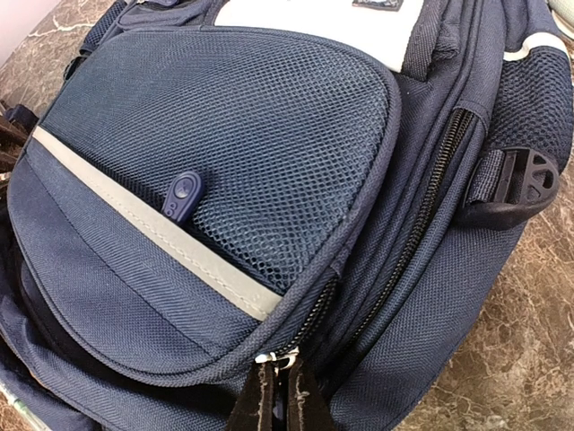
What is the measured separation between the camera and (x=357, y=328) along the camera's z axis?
0.099 meters

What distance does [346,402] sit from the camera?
9.1 cm

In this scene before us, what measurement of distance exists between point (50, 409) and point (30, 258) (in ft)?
0.330

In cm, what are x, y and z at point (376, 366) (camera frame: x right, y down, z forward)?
(3.3, 5.1, 9.3)

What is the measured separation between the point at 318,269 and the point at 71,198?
0.123 m

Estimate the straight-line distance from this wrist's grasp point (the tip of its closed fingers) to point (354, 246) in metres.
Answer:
0.049

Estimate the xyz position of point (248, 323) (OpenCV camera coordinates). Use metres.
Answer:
(-0.009, 0.031, 0.084)

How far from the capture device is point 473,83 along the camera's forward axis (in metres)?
0.106

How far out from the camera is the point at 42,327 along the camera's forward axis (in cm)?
11.8

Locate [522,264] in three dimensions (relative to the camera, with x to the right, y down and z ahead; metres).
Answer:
(0.145, 0.029, 0.142)

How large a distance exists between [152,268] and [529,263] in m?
0.199

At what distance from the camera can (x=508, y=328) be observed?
133mm

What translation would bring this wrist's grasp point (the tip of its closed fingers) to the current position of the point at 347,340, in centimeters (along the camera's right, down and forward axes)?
(2.3, -0.9, 0.5)

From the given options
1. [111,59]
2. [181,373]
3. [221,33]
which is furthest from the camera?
[111,59]

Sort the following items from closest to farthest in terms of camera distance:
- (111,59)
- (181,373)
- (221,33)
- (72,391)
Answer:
(181,373), (72,391), (221,33), (111,59)

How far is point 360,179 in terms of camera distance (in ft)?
0.289

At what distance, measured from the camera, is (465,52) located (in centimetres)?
10.9

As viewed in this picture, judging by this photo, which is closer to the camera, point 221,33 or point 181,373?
point 181,373

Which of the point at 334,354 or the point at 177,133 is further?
the point at 177,133

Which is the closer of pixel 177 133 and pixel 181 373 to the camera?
pixel 181 373

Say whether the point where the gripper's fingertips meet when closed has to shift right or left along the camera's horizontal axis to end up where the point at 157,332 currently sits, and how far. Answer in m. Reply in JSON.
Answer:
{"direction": "left", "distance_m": 0.041}

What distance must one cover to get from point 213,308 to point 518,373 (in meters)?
0.174

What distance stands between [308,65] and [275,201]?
5.5 cm

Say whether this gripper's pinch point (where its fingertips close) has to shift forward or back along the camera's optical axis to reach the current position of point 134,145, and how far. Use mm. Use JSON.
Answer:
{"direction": "forward", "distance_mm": 31}

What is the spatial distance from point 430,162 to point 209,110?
0.286ft

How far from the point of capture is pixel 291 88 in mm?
106

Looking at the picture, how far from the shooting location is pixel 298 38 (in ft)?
0.375
